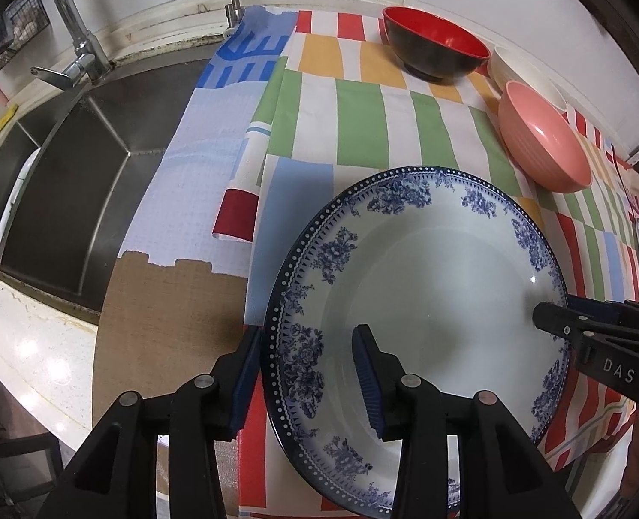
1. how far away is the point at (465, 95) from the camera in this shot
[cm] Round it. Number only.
22
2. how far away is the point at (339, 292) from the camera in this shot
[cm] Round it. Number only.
13
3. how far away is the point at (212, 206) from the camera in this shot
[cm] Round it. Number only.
16
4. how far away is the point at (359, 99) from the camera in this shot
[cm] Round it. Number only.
20
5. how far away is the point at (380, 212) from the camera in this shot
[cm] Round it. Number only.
14
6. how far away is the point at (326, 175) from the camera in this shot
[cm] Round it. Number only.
17
